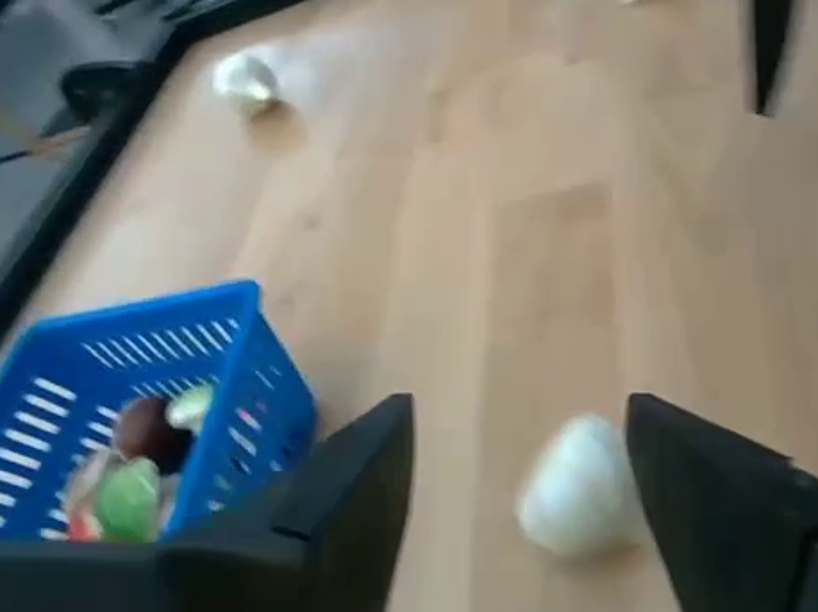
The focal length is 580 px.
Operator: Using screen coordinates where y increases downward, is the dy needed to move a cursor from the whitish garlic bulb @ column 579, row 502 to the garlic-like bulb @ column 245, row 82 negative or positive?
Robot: Negative.
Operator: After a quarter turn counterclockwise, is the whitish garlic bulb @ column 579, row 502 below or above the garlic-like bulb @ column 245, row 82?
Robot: Above.
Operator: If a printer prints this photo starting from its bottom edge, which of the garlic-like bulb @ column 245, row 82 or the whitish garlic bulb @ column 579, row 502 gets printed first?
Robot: The whitish garlic bulb.
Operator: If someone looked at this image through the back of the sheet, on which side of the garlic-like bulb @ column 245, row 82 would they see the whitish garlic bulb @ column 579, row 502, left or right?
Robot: Left.
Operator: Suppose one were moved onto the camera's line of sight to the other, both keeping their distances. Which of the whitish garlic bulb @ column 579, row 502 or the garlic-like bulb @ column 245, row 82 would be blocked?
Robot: The garlic-like bulb.
